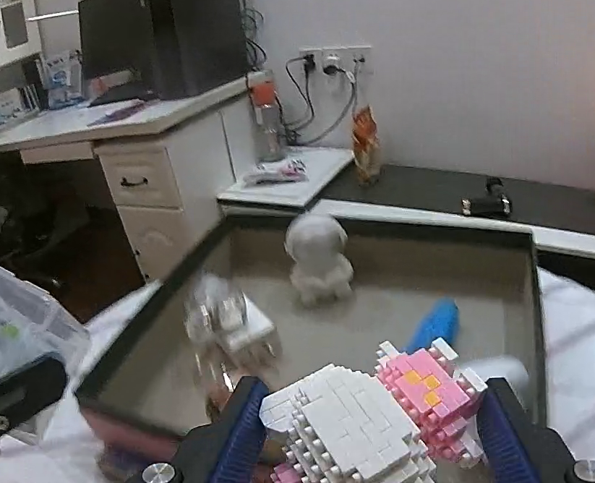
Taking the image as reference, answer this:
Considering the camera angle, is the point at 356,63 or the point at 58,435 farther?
the point at 356,63

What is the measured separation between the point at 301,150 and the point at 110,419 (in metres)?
1.340

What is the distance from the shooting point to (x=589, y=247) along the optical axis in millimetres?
874

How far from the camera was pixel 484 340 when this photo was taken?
305 mm

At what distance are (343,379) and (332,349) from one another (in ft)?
0.751

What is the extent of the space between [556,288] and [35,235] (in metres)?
1.970

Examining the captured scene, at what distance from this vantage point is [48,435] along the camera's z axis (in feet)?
0.945

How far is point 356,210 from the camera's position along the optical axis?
1179mm

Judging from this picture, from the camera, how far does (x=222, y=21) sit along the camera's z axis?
49.78 inches

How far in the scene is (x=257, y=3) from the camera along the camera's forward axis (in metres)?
1.352

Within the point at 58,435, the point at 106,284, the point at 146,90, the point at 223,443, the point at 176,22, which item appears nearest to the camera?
the point at 223,443

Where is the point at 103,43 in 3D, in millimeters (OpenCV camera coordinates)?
(-788, -779, 1526)

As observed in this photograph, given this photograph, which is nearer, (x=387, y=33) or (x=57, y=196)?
(x=387, y=33)

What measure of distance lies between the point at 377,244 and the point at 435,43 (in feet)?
3.350

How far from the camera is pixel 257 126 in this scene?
1.438 m

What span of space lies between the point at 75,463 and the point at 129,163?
1056 millimetres

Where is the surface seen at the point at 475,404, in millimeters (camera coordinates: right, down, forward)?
(44, 41, 100)

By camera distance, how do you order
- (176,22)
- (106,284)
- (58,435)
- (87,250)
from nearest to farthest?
(58,435) → (176,22) → (106,284) → (87,250)

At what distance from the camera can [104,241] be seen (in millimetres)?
2237

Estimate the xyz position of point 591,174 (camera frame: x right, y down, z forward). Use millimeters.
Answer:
(855, -217, 1101)

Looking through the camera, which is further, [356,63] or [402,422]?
[356,63]

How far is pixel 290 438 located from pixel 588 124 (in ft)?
4.282

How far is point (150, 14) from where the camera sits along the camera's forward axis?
1154mm
